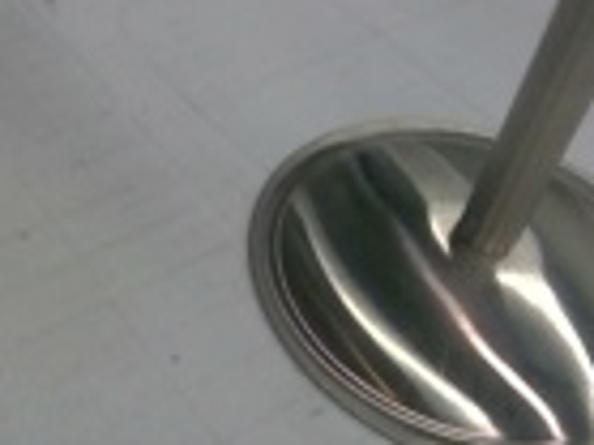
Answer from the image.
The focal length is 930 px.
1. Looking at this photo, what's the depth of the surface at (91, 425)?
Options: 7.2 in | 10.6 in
10.6 in
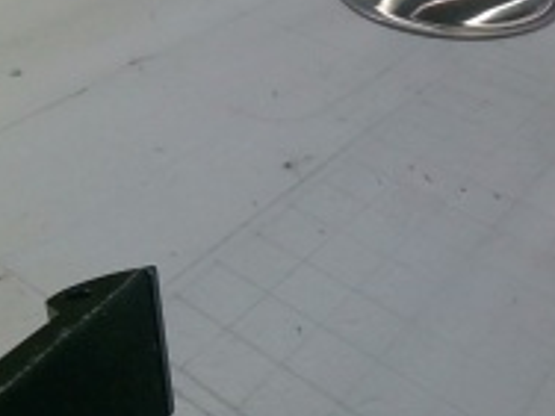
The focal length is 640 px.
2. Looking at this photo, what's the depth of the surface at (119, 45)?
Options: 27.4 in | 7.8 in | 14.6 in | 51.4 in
14.6 in
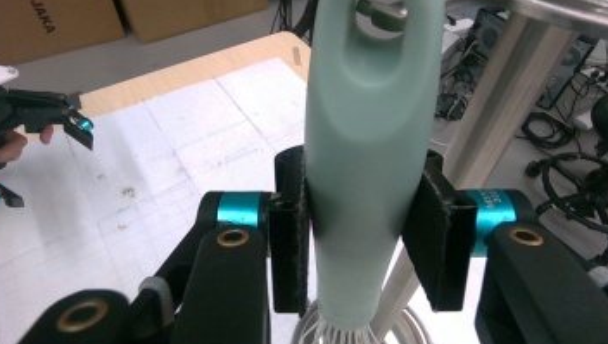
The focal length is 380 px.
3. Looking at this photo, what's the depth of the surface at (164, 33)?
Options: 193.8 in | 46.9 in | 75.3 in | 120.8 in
75.3 in
